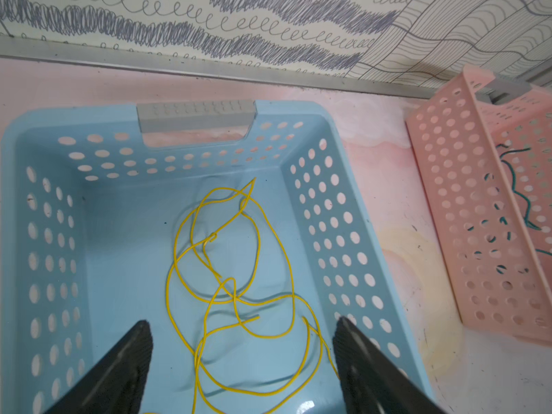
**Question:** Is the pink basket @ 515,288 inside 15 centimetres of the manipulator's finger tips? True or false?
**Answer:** false

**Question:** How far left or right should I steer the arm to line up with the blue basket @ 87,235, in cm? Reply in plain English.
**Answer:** It comes to 12.2 centimetres to the left.

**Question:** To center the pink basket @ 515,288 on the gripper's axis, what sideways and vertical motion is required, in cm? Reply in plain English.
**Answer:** It's 26.6 centimetres to the right and 8.5 centimetres down.

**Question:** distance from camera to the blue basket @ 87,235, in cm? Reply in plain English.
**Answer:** Around 18.3 centimetres.

